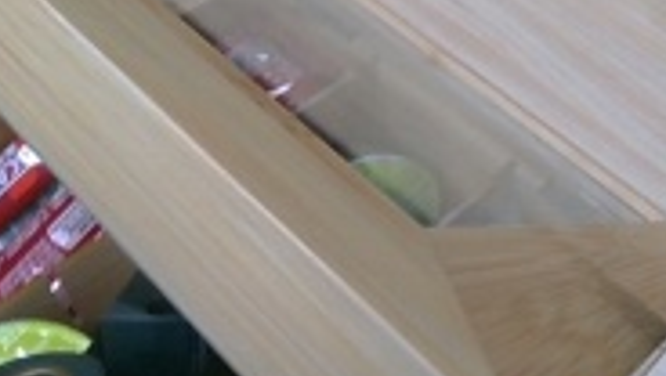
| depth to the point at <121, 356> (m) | 0.074 |
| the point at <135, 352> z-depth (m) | 0.074 |
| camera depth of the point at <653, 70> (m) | 0.405 |
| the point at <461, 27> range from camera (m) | 0.421 |
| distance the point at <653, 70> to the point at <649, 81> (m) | 0.009 |
